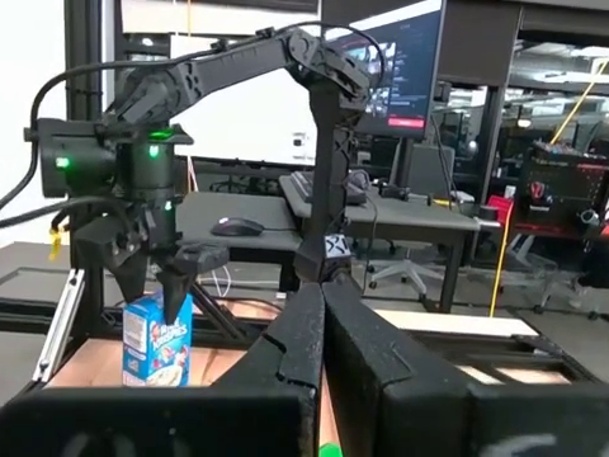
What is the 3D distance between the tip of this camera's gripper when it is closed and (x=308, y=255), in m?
0.492

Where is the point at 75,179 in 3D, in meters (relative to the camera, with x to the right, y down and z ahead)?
(-0.223, -0.047, 0.388)

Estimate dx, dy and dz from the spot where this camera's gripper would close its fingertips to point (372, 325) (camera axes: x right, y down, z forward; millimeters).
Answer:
(7, 0, -31)

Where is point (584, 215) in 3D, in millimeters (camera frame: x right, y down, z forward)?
(1490, -70, 2238)

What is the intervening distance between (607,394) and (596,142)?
278.8 centimetres

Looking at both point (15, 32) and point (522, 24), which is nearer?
point (15, 32)

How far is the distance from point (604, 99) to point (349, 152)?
425.1 centimetres

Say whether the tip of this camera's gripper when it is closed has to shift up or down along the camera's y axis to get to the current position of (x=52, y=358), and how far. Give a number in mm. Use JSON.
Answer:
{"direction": "down", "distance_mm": 150}

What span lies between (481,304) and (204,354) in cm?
298.2

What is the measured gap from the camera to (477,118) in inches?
148.58

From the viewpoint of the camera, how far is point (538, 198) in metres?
2.196

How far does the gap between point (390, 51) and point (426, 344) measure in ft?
2.541

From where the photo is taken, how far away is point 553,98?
3734 mm

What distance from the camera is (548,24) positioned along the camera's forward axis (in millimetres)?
3443

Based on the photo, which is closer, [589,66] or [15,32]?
[15,32]

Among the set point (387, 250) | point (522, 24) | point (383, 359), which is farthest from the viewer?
point (387, 250)

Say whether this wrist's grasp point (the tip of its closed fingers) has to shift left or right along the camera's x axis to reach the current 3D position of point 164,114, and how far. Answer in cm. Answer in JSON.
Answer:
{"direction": "left", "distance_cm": 15.0}

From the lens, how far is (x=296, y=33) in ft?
1.609

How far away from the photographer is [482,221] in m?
2.353

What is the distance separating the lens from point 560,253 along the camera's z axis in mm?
3391

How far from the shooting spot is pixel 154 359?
1.505 ft

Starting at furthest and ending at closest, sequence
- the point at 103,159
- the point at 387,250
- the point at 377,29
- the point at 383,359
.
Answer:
the point at 387,250
the point at 377,29
the point at 103,159
the point at 383,359

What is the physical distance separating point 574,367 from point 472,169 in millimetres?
3523

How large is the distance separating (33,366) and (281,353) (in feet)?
1.961

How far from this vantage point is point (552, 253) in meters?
3.346

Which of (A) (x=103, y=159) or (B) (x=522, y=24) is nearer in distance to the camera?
(A) (x=103, y=159)

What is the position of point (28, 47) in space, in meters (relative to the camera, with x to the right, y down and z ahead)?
(-1.928, -1.262, 2.754)
